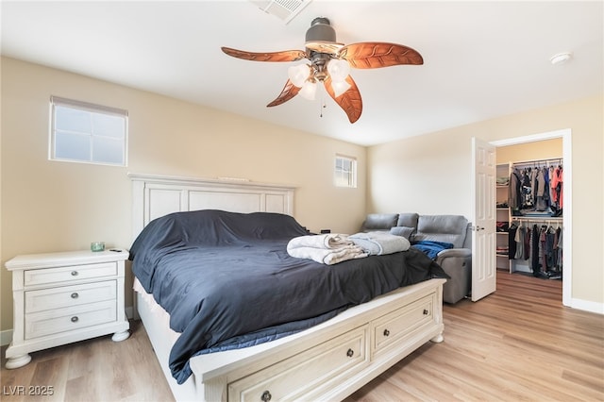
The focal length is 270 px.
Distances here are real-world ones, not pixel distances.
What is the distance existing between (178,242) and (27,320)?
116cm

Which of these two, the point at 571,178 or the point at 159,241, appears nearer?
the point at 159,241

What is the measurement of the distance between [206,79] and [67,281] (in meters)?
2.18

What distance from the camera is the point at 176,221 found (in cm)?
264

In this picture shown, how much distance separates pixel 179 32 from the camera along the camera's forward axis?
77.9 inches

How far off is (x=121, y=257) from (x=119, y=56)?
1.76 metres

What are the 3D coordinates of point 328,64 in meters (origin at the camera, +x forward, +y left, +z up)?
(1.77, -0.18, 0.91)

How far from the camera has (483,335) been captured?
2.44 meters

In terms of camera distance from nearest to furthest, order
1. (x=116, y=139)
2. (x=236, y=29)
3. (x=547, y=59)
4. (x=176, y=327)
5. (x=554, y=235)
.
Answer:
(x=176, y=327)
(x=236, y=29)
(x=547, y=59)
(x=116, y=139)
(x=554, y=235)

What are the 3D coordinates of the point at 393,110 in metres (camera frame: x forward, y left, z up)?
(3.52, -1.21, 1.20)

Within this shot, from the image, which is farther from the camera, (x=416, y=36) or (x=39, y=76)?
(x=39, y=76)

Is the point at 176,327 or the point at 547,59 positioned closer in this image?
the point at 176,327

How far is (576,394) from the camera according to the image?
5.45 feet

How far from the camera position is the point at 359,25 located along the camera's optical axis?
74.0 inches

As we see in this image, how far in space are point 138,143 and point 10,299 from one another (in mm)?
1770

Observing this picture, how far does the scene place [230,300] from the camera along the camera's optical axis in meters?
1.21

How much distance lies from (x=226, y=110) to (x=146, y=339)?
2752 millimetres

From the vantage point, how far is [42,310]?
6.79 ft

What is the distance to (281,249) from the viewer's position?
2.36 metres

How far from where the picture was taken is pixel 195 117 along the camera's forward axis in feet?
11.0

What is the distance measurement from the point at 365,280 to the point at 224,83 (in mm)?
2379

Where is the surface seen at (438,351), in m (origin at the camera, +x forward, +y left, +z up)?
(2.17, -1.11, -1.23)

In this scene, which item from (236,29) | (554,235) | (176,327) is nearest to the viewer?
(176,327)
